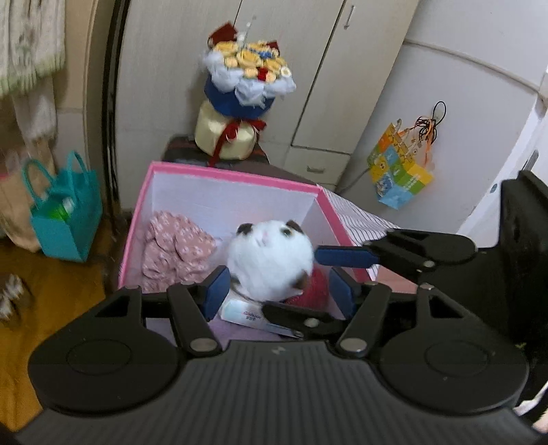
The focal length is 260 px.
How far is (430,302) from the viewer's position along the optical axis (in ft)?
0.26

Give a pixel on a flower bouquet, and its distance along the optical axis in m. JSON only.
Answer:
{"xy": [247, 92], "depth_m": 0.559}

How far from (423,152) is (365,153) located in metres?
0.38

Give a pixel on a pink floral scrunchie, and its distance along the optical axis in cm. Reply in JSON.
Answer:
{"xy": [175, 246], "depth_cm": 23.3}

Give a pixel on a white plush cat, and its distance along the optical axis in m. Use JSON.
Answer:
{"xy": [271, 260], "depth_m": 0.203}

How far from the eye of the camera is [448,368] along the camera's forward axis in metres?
0.04

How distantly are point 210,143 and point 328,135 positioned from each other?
571mm

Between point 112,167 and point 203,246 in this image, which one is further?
point 112,167

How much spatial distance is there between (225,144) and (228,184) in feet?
1.54

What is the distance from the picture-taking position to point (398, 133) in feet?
2.71

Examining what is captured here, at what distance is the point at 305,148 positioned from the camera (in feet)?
3.55

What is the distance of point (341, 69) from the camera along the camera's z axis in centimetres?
86.4

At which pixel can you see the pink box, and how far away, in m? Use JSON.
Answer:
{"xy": [236, 178], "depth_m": 0.276}

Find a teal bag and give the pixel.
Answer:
[65, 212]

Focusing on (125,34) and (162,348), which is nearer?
(162,348)

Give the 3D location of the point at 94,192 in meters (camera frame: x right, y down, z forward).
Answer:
(-0.664, -0.068, 0.761)

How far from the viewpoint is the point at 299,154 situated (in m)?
1.10

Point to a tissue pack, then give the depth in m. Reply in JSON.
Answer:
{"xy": [243, 312], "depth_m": 0.195}

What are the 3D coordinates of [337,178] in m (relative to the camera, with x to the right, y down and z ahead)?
(0.306, -0.167, 1.266)

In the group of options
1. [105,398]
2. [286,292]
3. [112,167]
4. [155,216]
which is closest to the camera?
[105,398]

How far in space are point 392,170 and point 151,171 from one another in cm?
79.2

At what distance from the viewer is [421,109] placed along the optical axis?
2.692ft

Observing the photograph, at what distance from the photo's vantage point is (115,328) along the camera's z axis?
6.0cm
